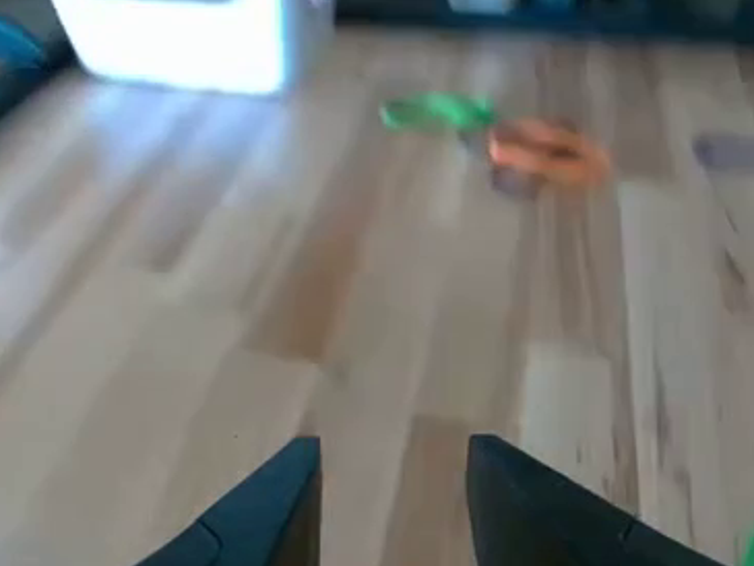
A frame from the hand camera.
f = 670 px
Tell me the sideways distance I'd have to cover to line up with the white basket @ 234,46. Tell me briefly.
Close to 84 millimetres to the left.
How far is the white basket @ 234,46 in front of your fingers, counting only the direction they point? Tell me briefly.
402 millimetres or so.
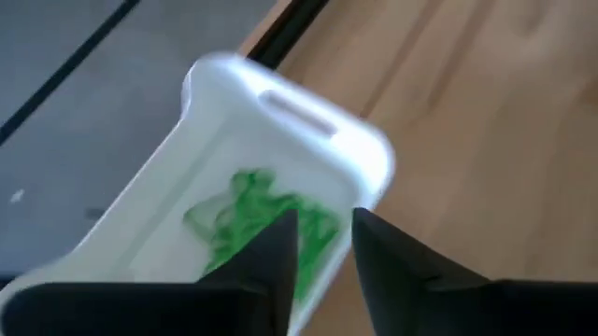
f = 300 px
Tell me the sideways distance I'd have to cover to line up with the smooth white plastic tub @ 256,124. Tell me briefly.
Close to 47 millimetres to the left.
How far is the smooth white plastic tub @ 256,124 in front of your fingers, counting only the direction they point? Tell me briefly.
147 millimetres or so.
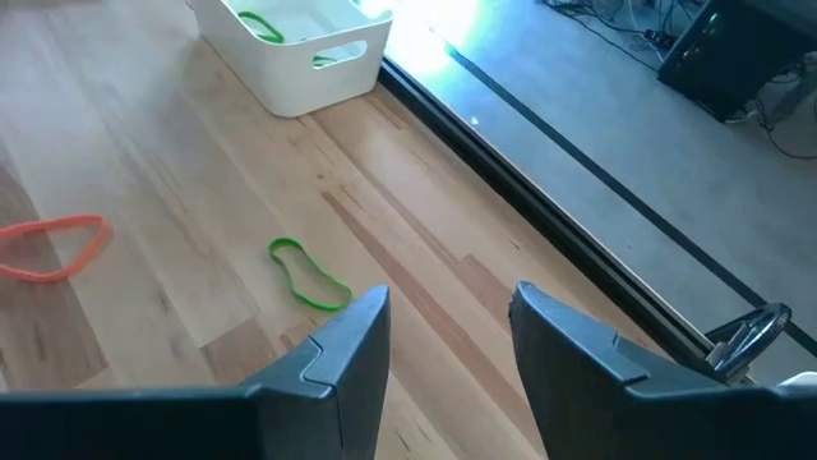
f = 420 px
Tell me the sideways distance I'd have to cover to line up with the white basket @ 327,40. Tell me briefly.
Close to 86 millimetres to the left.
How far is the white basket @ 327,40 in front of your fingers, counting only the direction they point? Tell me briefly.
283 millimetres or so.
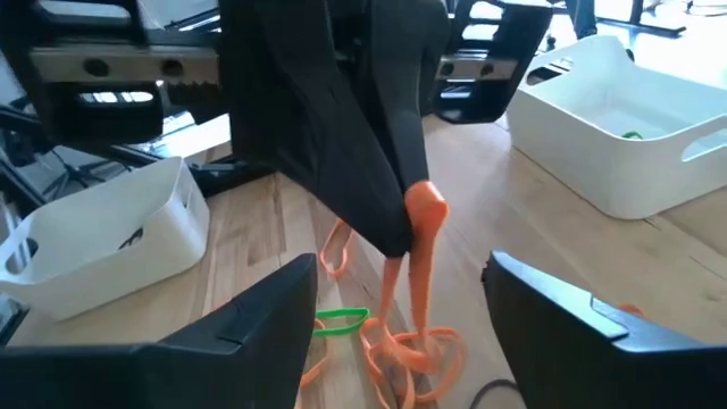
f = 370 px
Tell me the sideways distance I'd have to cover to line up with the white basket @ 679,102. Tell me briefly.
Close to 280 millimetres to the right.
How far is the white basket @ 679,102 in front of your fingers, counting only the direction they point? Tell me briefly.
261 millimetres or so.
